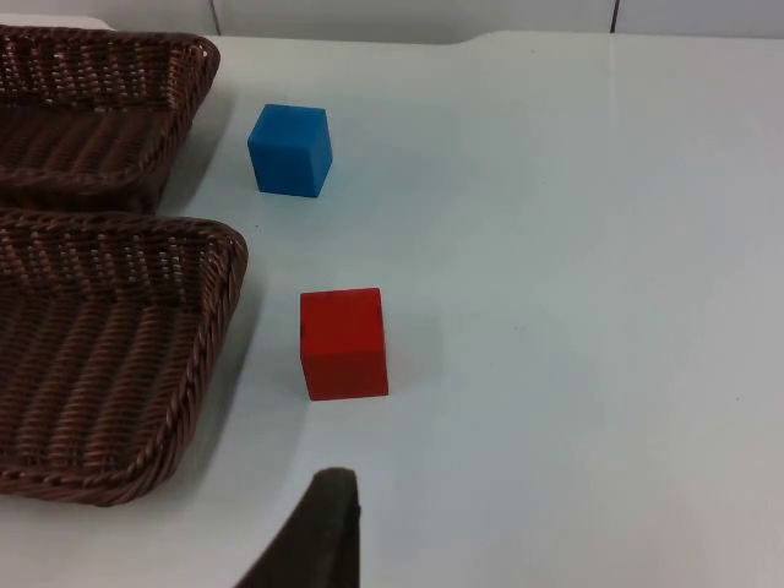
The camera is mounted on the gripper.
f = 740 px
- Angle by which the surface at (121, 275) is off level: 70°
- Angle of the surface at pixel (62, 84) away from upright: 19°
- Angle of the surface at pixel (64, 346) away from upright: 89°
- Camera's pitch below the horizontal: 48°
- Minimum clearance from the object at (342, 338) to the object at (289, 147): 144mm
